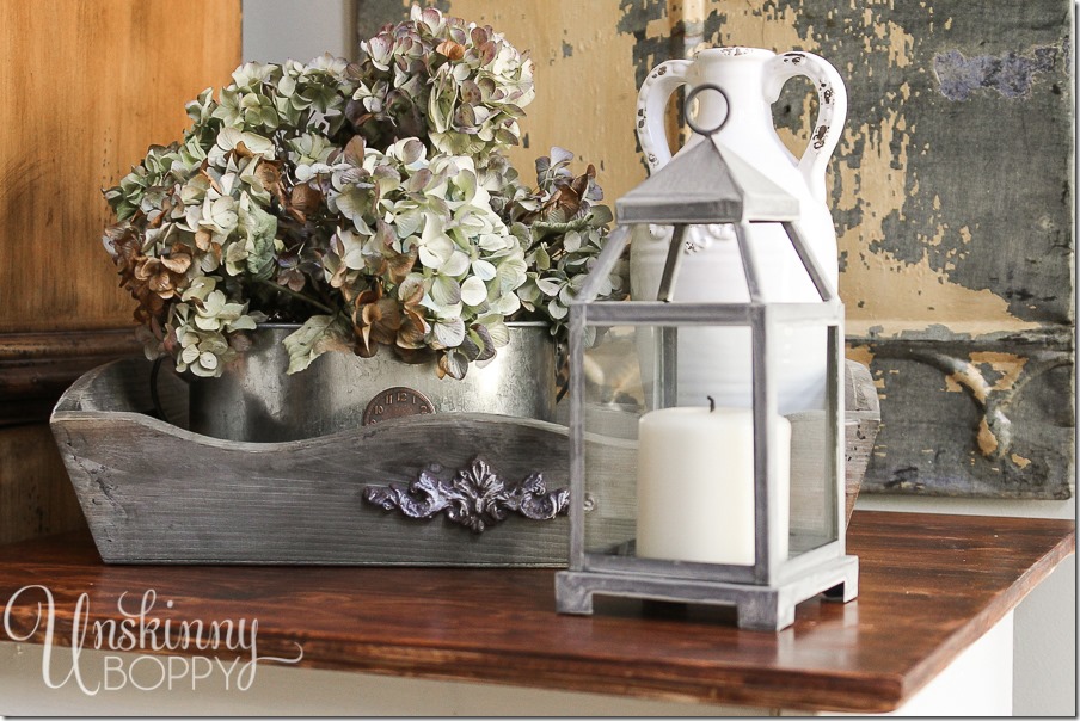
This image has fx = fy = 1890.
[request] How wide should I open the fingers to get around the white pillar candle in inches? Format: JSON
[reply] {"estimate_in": 3.0}
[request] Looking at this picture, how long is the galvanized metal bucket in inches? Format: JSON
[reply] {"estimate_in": 8.7}
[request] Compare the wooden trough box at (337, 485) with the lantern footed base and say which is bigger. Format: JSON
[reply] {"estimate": "wooden trough box"}
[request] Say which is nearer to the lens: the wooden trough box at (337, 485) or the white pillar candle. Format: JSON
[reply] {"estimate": "white pillar candle"}
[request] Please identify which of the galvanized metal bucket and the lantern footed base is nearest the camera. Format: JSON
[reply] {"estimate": "lantern footed base"}
